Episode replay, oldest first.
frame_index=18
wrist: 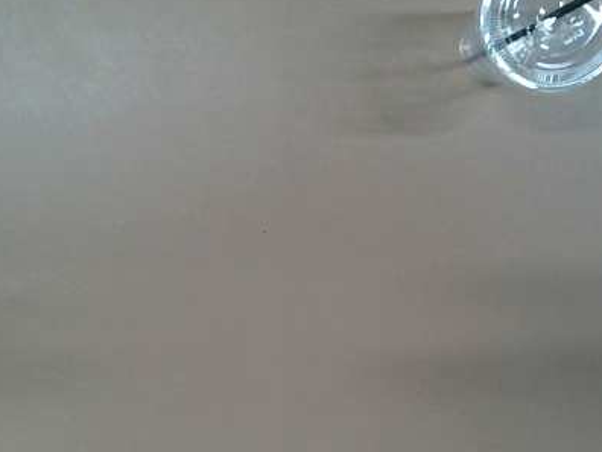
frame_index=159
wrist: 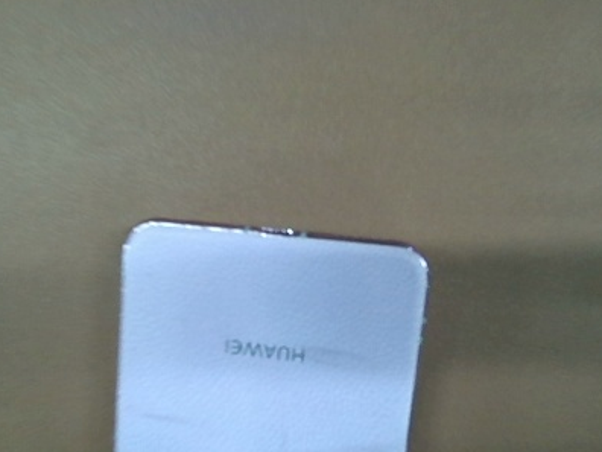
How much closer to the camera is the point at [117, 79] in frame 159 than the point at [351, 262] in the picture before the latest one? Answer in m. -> 0.411
